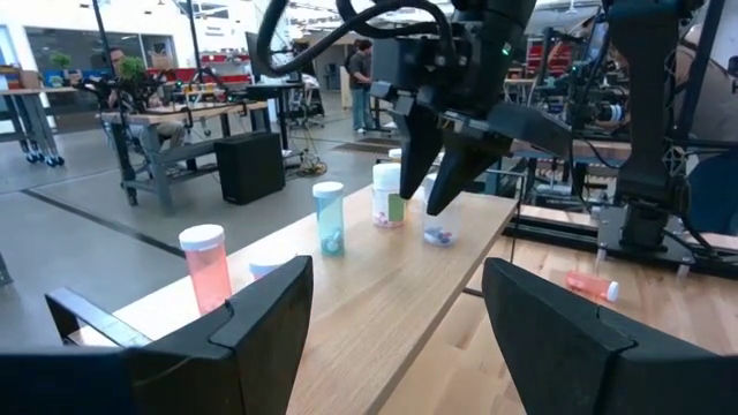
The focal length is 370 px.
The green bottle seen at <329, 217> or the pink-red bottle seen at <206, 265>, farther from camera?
The green bottle.
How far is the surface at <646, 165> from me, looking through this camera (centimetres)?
The camera is 54.9 centimetres from the surface at <646, 165>.
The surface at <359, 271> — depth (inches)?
It's 12.1 inches away.
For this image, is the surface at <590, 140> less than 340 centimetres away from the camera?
yes
